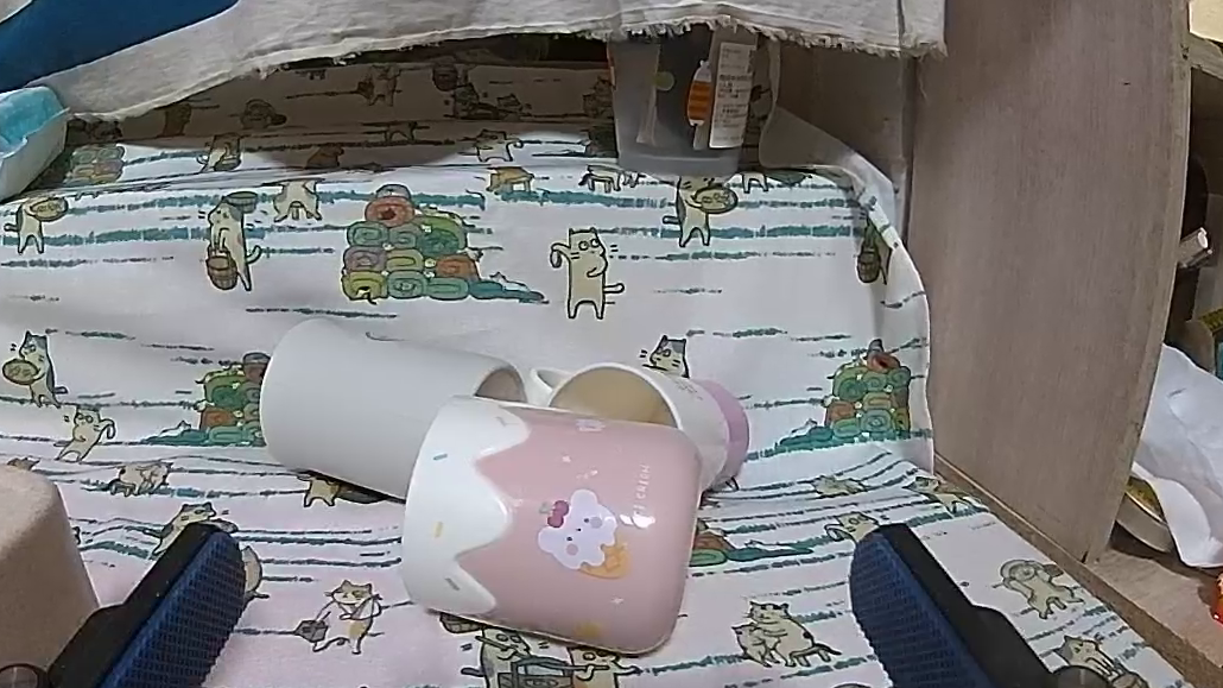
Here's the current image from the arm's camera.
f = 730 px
How far should the jaws open to grab the smaller pink-based cup at (539, 521)? Roughly is fine. Answer: About 9 centimetres
Length of the straight line joining the white cup at (348, 403) and the smaller pink-based cup at (539, 521)? Roughly is fine. Answer: About 14 centimetres
